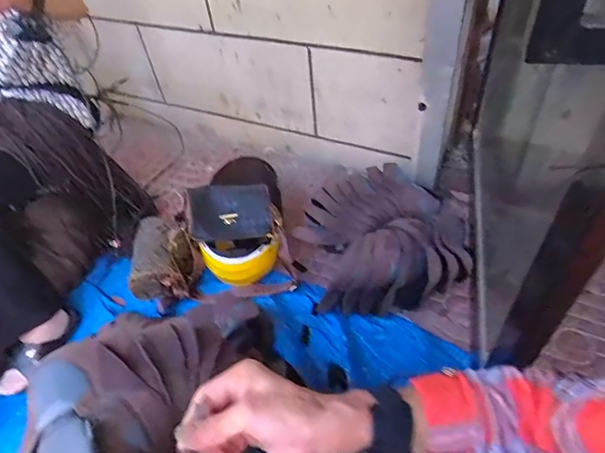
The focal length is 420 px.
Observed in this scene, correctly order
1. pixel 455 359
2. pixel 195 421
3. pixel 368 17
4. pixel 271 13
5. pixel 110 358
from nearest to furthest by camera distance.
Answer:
pixel 195 421 < pixel 110 358 < pixel 455 359 < pixel 368 17 < pixel 271 13

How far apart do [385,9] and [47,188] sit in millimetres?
977

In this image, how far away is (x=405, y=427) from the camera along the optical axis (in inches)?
13.47

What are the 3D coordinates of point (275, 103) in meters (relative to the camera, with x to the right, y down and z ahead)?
(-0.089, -0.415, 1.418)

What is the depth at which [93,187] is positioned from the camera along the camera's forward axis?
1168 mm

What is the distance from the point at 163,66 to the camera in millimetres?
1523

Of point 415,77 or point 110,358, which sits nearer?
point 110,358

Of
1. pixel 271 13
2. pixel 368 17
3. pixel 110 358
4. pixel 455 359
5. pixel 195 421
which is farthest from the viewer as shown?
pixel 271 13

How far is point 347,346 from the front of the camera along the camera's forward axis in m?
1.006

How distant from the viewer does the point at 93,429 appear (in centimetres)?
40.2

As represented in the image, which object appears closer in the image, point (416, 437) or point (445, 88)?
point (416, 437)

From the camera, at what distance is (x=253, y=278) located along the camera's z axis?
1.076 meters

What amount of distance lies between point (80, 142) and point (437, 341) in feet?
3.389

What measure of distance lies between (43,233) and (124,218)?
8.07 inches

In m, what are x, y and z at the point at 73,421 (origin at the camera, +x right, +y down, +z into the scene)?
(-0.227, 0.194, 0.420)

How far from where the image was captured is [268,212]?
1.117 meters

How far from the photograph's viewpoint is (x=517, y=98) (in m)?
1.149

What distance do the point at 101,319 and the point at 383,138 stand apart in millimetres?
958

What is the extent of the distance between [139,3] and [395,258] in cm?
116.2

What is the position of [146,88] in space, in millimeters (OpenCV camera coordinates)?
(-599, -533, 1620)

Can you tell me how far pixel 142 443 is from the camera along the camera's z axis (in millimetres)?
421

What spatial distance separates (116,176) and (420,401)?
1.081 meters
